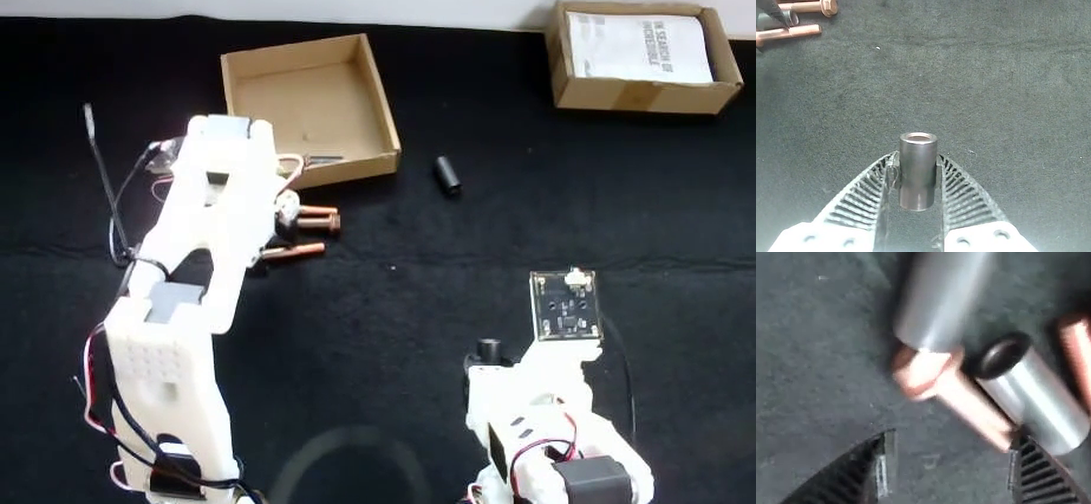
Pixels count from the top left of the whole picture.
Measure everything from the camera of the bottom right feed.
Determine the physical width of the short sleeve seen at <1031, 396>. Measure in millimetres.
It measures about 19 millimetres.
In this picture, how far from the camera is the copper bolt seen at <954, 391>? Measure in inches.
Roughly 4.6 inches.
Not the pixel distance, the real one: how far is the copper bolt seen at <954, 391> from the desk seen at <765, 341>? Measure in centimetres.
Estimated: 5.6 centimetres.
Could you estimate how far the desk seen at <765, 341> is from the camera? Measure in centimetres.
11.8 centimetres from the camera.
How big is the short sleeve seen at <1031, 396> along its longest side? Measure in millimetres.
Somewhere around 41 millimetres.
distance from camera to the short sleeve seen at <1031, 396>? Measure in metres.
0.115 metres.
